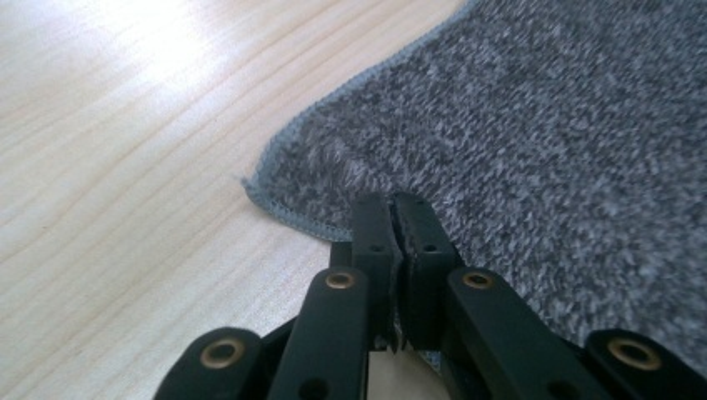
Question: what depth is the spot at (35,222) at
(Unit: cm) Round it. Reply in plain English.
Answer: 12 centimetres from the camera.

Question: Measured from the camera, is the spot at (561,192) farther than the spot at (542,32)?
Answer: No

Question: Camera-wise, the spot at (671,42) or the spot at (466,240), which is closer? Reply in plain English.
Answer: The spot at (466,240).

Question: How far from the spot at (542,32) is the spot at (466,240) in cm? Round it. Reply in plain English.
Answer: That's roughly 14 centimetres.

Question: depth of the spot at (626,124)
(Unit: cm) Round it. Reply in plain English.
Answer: Roughly 15 centimetres from the viewpoint.

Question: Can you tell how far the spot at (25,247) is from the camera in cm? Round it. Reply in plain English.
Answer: Depth: 12 centimetres.

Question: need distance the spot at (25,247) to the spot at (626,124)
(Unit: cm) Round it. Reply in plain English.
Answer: Straight line: 23 centimetres.

